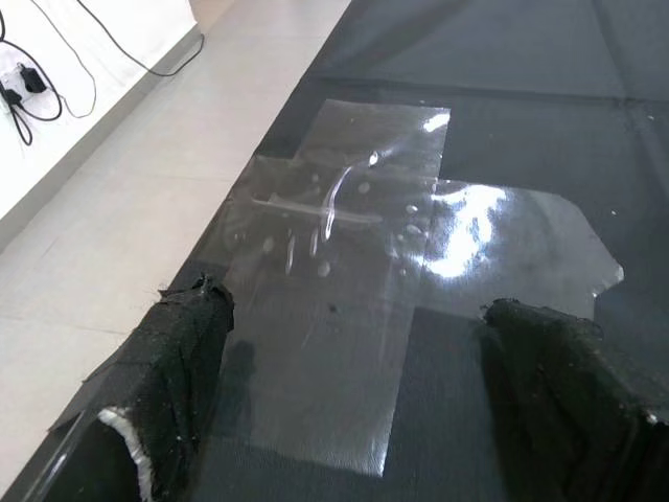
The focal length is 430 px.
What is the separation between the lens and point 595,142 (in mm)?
205

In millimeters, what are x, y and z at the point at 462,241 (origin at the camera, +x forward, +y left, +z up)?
(166, -48, 4)

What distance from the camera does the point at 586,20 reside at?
0.295 meters

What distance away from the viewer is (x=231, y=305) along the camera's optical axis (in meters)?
0.106

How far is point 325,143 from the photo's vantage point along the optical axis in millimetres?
217

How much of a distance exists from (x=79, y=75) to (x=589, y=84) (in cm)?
130.4

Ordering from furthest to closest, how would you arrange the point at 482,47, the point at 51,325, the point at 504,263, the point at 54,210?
the point at 54,210 > the point at 51,325 > the point at 482,47 > the point at 504,263

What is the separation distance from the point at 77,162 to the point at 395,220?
1.262 meters

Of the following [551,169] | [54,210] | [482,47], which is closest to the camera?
[551,169]

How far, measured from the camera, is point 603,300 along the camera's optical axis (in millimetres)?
144

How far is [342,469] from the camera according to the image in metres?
0.111

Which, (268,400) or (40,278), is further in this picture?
(40,278)

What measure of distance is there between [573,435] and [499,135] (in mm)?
174

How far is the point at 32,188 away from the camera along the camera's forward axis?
105.2cm

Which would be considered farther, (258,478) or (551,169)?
(551,169)

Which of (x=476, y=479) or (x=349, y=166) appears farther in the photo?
(x=349, y=166)

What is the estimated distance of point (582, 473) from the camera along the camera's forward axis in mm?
67

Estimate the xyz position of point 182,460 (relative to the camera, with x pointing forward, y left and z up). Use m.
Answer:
(0.072, 0.026, -0.036)

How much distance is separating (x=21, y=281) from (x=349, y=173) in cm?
101.3

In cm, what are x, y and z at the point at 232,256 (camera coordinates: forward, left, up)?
(16.7, 4.1, -0.3)

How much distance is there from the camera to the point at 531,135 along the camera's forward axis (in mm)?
213

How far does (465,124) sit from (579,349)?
17.4 cm

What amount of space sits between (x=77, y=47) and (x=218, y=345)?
1364mm
